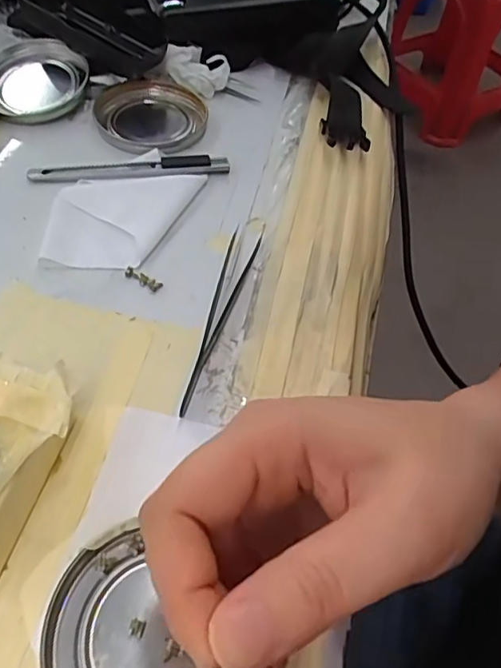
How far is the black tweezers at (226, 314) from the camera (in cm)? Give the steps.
Edges: (262, 231), (178, 416)
True size across the view: about 10.8 cm
Size in pixels = sqrt((262 - 178)^2 + (416 - 231)^2) = 203 px
Focal length: about 570 px
Distance = focal length * true size / size in pixels = 570 * 10.8 / 203 = 30.3 cm
